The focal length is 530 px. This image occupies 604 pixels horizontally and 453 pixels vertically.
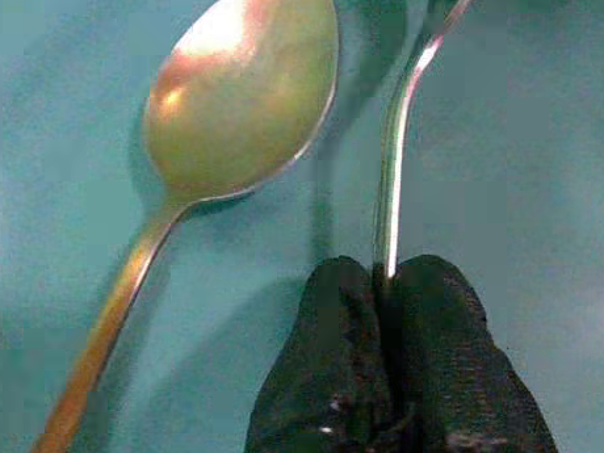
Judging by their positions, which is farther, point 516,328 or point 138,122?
point 138,122

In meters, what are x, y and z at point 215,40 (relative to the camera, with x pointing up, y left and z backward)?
(0.042, 0.019, -0.122)

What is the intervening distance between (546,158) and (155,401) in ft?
0.300

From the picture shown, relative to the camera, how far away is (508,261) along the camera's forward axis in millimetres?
100

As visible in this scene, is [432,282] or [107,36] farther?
[107,36]

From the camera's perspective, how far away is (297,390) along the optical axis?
0.212 ft

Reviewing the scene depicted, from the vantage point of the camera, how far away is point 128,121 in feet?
0.408

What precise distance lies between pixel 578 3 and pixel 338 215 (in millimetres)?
66

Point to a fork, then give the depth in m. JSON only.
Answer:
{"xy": [394, 180], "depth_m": 0.101}

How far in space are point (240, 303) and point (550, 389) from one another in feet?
0.200

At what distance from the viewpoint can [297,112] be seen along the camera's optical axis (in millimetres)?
114

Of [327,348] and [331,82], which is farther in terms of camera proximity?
[331,82]

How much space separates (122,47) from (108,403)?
0.258 ft

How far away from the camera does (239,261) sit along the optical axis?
11.2 centimetres

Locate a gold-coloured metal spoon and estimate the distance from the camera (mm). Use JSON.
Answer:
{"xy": [240, 79], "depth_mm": 118}

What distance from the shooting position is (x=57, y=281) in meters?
0.116

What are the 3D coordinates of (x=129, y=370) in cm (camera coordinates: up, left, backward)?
(-2.9, 3.5, -10.9)

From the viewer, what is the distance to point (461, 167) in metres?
0.106

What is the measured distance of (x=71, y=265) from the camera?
11.7cm
